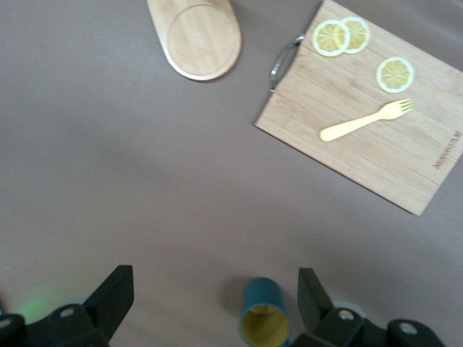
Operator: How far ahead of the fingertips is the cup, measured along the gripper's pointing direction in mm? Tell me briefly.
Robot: Around 333 mm to go.
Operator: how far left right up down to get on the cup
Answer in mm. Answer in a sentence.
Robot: The move is 66 mm to the right and 223 mm down.
